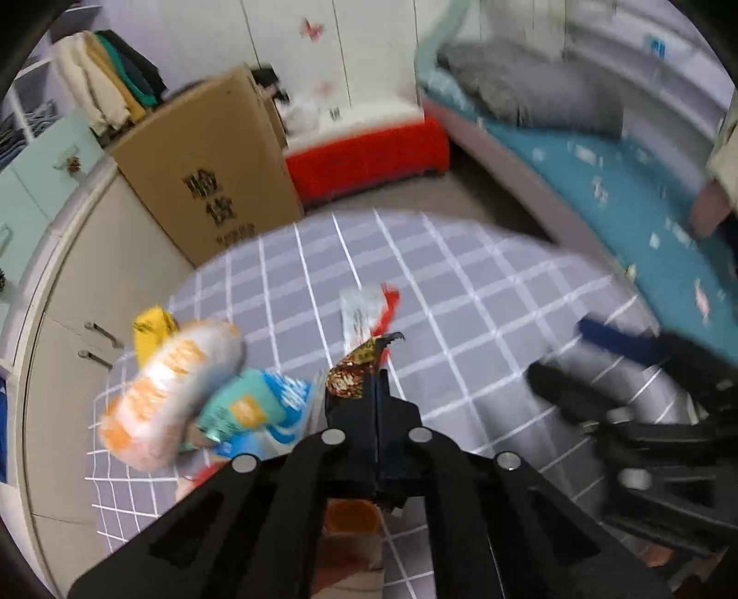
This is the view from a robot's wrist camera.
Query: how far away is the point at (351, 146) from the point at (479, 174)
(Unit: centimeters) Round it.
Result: 72 centimeters
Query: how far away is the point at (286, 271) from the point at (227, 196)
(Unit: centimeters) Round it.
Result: 72 centimeters
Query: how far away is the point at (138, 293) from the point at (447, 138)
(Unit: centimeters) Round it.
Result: 143 centimeters
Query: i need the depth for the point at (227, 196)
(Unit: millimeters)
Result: 764 millimeters
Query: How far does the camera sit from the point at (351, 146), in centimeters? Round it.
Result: 112 centimeters
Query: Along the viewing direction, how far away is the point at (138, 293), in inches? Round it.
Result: 23 inches
